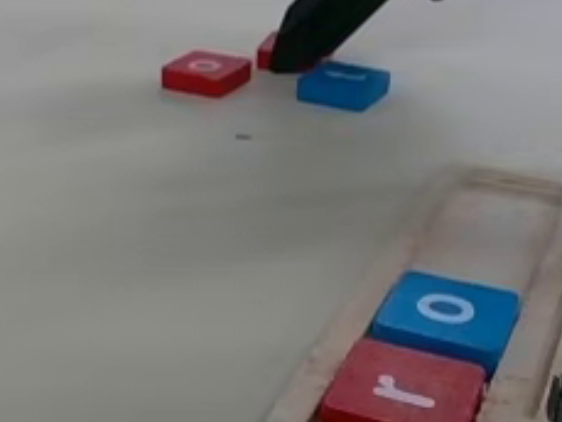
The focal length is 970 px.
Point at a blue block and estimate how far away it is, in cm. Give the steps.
Position in the image: (457, 320)
Edge pixels: (388, 298), (510, 336)
Span in pixels = sqrt((510 - 388)**2 + (336 - 298)**2) = 128 px
True span ~ 3.5 cm
Depth = focal length * true span / span in pixels = 970 * 3.5 / 128 = 26.5 cm
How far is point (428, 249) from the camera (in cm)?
32.8
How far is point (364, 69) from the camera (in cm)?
45.2
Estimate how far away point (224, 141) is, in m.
0.413
